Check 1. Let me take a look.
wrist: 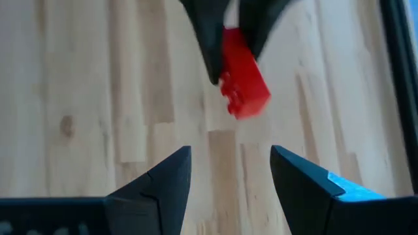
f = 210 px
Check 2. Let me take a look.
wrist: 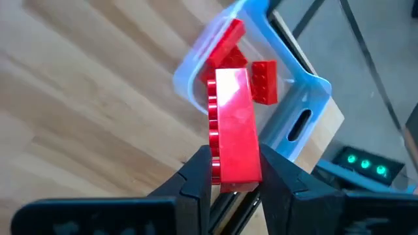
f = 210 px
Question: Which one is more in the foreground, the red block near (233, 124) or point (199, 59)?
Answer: The red block near (233, 124).

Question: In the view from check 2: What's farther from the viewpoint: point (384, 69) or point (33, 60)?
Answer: Point (384, 69).

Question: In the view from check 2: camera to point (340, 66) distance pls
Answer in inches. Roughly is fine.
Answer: 69 inches.

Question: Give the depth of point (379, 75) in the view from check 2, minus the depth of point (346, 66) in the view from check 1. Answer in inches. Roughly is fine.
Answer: 72 inches.

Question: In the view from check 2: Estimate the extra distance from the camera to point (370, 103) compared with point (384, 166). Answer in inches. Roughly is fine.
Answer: 15 inches.

